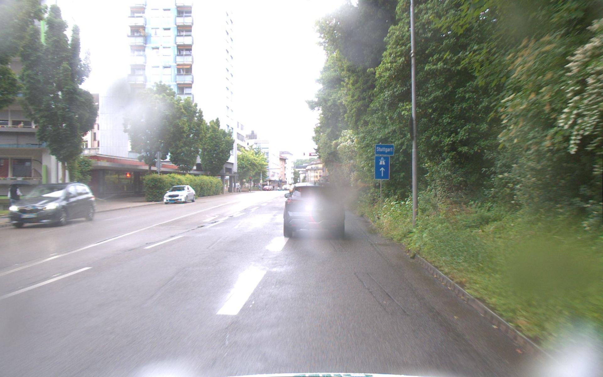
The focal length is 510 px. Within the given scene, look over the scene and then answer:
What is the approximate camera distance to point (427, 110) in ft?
45.1

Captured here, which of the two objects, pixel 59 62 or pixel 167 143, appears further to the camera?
pixel 167 143

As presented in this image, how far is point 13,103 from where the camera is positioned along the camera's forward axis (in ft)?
63.8

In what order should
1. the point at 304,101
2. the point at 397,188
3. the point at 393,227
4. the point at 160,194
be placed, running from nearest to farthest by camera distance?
1. the point at 393,227
2. the point at 397,188
3. the point at 304,101
4. the point at 160,194

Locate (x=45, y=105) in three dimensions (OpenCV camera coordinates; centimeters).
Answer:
(-1384, -406, 2685)

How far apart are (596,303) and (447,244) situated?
4245 millimetres

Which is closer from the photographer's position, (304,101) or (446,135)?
(446,135)

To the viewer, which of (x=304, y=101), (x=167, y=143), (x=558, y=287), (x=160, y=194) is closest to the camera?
(x=558, y=287)

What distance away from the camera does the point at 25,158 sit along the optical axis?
3027 centimetres

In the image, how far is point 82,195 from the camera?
20.7 metres

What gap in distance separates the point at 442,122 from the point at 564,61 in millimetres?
5385

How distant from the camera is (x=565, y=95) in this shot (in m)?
7.22

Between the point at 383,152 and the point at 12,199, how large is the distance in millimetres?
17134

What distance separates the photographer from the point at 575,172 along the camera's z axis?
8349 mm

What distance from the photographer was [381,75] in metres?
14.6

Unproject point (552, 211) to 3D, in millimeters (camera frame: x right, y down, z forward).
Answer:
(4220, 431, 8706)

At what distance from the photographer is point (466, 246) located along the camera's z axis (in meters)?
8.02

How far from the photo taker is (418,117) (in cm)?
1326

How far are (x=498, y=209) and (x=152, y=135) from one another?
3768cm

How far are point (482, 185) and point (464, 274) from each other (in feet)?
21.0

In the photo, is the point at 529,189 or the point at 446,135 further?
the point at 446,135

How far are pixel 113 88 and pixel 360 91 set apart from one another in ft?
205

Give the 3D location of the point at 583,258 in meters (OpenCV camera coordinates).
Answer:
(4.12, 1.04, 7.54)
